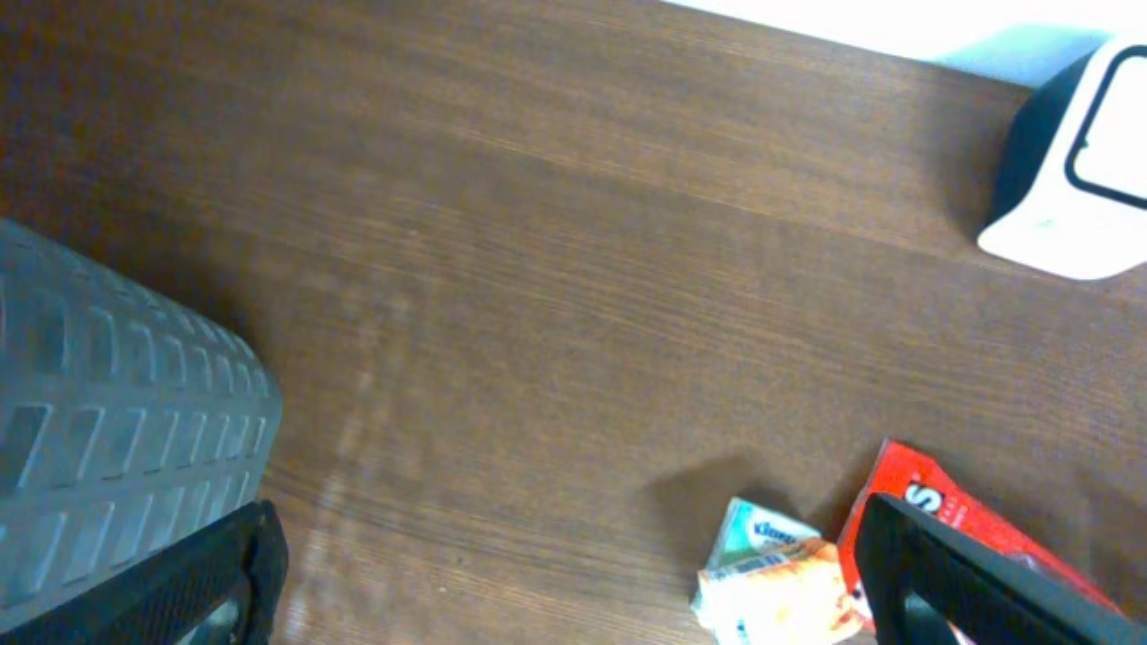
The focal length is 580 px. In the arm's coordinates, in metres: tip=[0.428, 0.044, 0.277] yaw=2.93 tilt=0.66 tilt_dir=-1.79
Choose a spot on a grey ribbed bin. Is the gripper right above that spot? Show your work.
Grey ribbed bin: pixel (140, 402)
Going straight down, the gripper lands at: (569, 467)
Gap right in the picture ≈ -0.170 m
Gap up in the picture ≈ 0.028 m
Picture right, in the arm's axes = (cos(yaw), sin(yaw)) = (cos(2.93), sin(2.93)) = (-0.978, 0.210)
Picture up, in the arm's axes = (-sin(yaw), cos(yaw)) = (-0.210, -0.978)
Move = gap right × picture right + gap up × picture up = -0.170 × (-0.978, 0.210) + 0.028 × (-0.210, -0.978) = (0.160, -0.063) m
New position = tip + move = (0.428, 0.044) + (0.160, -0.063) = (0.588, -0.019) m
Distance to move = √(0.160² + (-0.063)²) = 0.172 m
Lined up (within 0.02 m)? 0.172 ≥ 0.02, so no
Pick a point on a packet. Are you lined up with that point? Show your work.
Packet: pixel (909, 477)
Going straight down, the gripper lands at: (569, 467)
Gap right in the picture ≈ 0.217 m
Gap up in the picture ≈ -0.004 m
Picture right, in the arm's axes = (cos(yaw), sin(yaw)) = (cos(2.93), sin(2.93)) = (-0.978, 0.210)
Picture up, in the arm's axes = (-sin(yaw), cos(yaw)) = (-0.210, -0.978)
Move = gap right × picture right + gap up × picture up = 0.217 × (-0.978, 0.210) + (-0.004) × (-0.210, -0.978) = (-0.211, 0.049) m
New position = tip + move = (0.428, 0.044) + (-0.211, 0.049) = (0.217, 0.093) m
Distance to move = √((-0.211)² + 0.049²) = 0.217 m
Lined up (within 0.02 m)? 0.217 ≥ 0.02, so no
